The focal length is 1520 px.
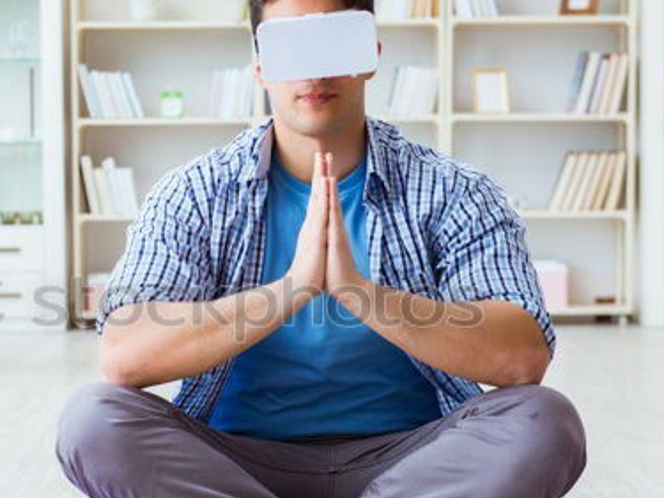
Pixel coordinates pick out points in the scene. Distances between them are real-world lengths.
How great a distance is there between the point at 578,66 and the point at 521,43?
0.93ft

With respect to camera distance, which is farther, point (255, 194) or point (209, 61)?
point (209, 61)

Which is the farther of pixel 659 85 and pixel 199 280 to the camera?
pixel 659 85

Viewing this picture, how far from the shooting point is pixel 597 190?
649 centimetres

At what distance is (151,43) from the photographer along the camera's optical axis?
6.59 metres

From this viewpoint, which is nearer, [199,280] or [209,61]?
[199,280]

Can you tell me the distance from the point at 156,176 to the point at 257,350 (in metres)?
4.71

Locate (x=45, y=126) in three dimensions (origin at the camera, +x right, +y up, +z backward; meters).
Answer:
(-1.20, 0.51, -6.30)

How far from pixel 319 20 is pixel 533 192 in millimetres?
4923

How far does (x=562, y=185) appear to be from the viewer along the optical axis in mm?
6504

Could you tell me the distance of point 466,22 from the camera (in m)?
6.34

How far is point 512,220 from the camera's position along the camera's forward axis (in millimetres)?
1963

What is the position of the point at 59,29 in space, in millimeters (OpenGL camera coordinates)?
(-1129, 911, -6274)

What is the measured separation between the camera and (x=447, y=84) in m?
6.36

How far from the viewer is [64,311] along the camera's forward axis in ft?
20.7

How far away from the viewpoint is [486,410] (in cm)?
184

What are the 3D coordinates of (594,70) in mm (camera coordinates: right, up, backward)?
(1085, 742, -6458)

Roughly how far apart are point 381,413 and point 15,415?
193 cm

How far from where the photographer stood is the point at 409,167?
199 centimetres

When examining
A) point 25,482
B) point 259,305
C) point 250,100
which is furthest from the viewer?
point 250,100

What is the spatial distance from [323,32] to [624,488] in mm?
1258

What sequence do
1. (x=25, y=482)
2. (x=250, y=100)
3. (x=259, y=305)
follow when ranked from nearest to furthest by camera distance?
(x=259, y=305), (x=25, y=482), (x=250, y=100)

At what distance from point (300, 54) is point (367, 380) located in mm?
445
